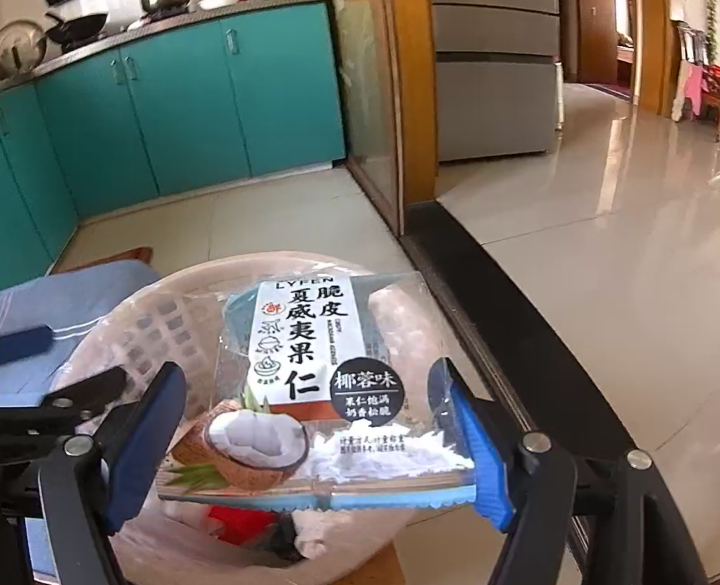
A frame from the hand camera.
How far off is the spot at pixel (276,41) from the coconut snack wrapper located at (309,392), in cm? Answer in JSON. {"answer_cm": 155.0}
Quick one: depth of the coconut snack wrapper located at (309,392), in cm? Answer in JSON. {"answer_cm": 9.4}
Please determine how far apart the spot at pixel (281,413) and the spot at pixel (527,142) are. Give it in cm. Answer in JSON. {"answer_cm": 190.5}
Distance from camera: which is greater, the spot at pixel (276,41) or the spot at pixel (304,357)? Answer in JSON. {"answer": "spot at pixel (276,41)"}
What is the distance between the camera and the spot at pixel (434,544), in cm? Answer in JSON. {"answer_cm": 55.1}
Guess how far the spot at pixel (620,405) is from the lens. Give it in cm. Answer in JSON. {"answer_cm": 69.9}
